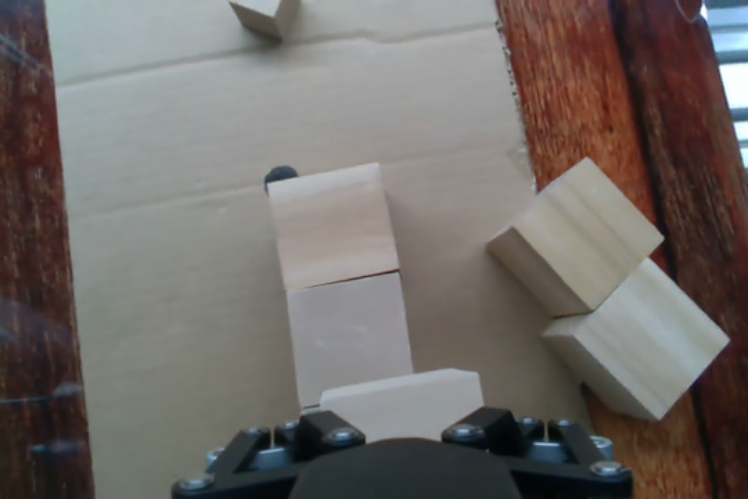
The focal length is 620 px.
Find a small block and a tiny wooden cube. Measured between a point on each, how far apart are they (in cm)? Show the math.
Small block: at (639, 347), depth ≈ 32.2 cm
Tiny wooden cube: at (581, 240), depth ≈ 32.8 cm
Gap across the image ≈ 6.1 cm
Depth gap = 32.8 - 32.2 = 0.6 cm
Distance = sqrt(gap across the image^2 + depth gap^2) = sqrt(6.1^2 + 0.6^2) = 6.1 cm
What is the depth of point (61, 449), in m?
0.373
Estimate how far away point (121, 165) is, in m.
0.394
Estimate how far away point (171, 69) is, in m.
0.402
